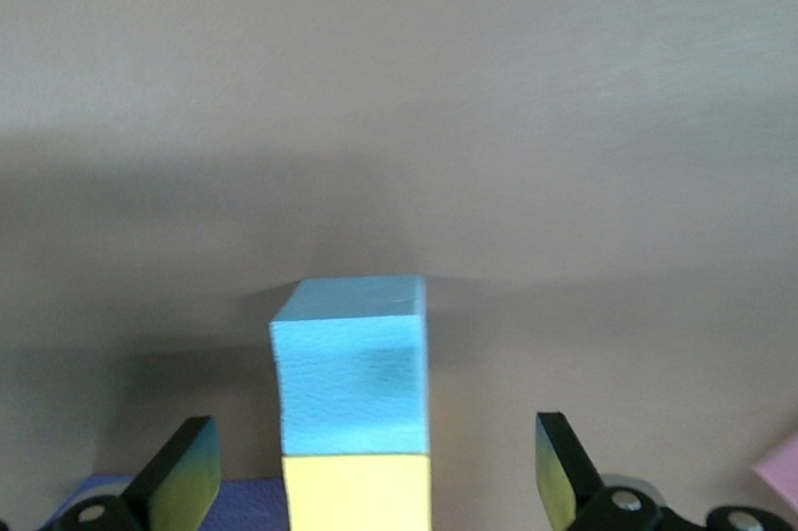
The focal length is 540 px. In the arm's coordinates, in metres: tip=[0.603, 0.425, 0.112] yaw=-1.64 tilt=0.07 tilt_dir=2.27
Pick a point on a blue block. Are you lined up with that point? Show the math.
Blue block: pixel (348, 336)
Where the gripper would land: (390, 358)
Gap right in the image: about -0.016 m
Gap up in the image: about 0.010 m
Image right, in the arm's axes = (cos(yaw), sin(yaw)) = (cos(-1.64), sin(-1.64)) = (-0.069, -0.998)
Image up, in the arm's axes = (-sin(yaw), cos(yaw)) = (0.998, -0.069)
Move = gap right * image right + gap up * image up = -0.016 * (-0.069, -0.998) + 0.010 * (0.998, -0.069) = (0.011, 0.015) m
Target = tip + move = (0.603, 0.425) + (0.011, 0.015) = (0.614, 0.440) m
Length of the move = sqrt(0.011^2 + 0.015^2) = 0.019 m
Lined up (within 0.02 m)? 0.019 < 0.02, so yes
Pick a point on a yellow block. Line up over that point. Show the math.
Yellow block: pixel (358, 507)
Where the gripper would land: (390, 358)
Gap right in the image: about -0.014 m
Gap up in the image: about -0.066 m
Image right, in the arm's axes = (cos(yaw), sin(yaw)) = (cos(-1.64), sin(-1.64)) = (-0.069, -0.998)
Image up, in the arm's axes = (-sin(yaw), cos(yaw)) = (0.998, -0.069)
Move = gap right * image right + gap up * image up = -0.014 * (-0.069, -0.998) + (-0.066) * (0.998, -0.069) = (-0.065, 0.019) m
Target = tip + move = (0.603, 0.425) + (-0.065, 0.019) = (0.538, 0.444) m
Length of the move = sqrt((-0.065)^2 + 0.019^2) = 0.068 m
Already lined up (within 0.02 m)? 0.068 >= 0.02, so no
